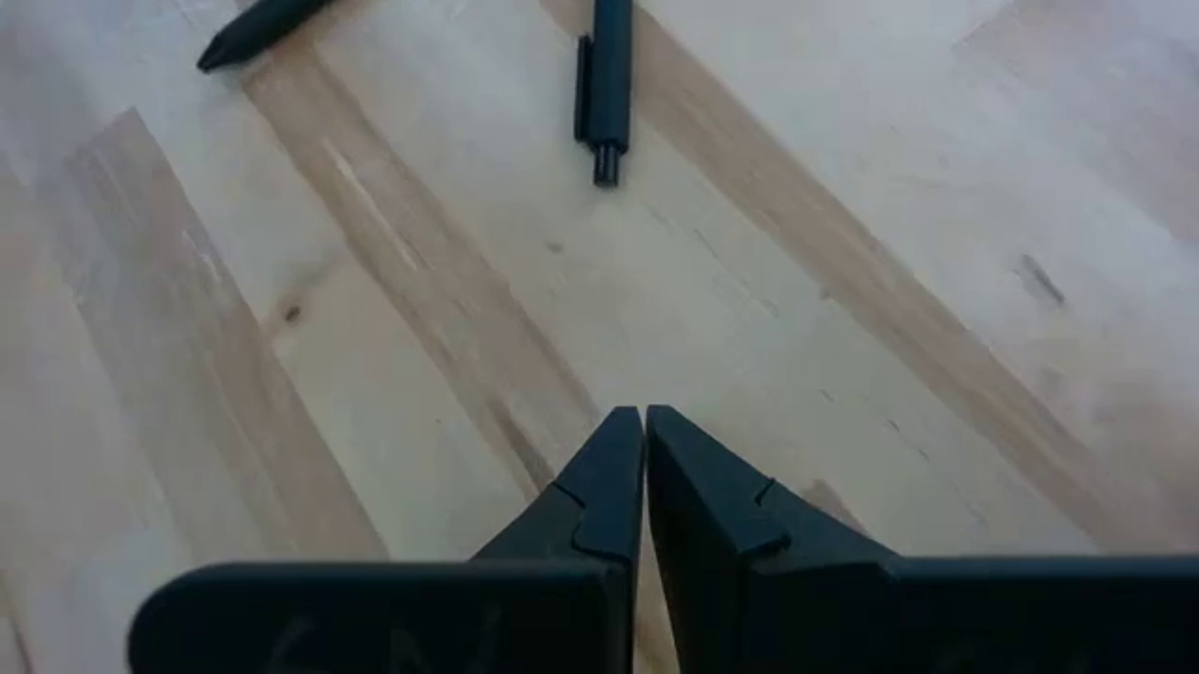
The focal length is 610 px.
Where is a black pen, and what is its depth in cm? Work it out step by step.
Location: (606, 49)
Opposite edges: (576, 92), (630, 94)
Apparent span = √((630 - 576)² + (94 - 92)²) = 54 px
True span ≈ 1.4 cm
Distance from the camera = focal length × true span / apparent span = 610 × 1.4 / 54 = 15.8 cm
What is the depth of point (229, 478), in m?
0.154
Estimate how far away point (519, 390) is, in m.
0.144
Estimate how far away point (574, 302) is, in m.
0.146
